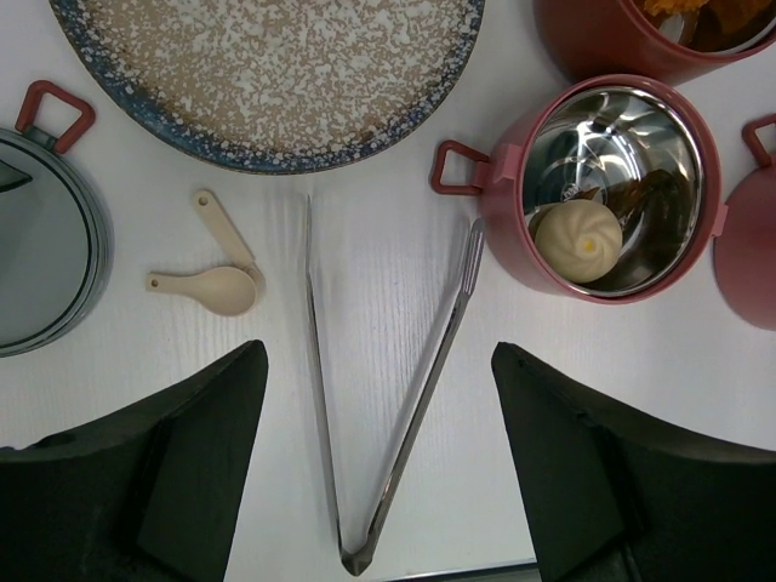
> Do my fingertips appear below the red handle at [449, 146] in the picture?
Yes.
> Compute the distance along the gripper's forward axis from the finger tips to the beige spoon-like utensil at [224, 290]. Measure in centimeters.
12.6 cm.
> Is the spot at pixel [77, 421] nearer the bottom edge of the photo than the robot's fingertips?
Yes.
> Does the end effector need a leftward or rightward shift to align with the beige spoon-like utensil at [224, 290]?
Left.
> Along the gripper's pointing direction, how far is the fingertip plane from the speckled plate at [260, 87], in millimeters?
221 mm.
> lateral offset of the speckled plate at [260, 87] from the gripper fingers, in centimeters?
Left 8.5 cm.
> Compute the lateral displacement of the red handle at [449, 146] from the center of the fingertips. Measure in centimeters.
Right 4.3 cm.
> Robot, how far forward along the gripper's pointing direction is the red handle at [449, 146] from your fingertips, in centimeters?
21.6 cm.
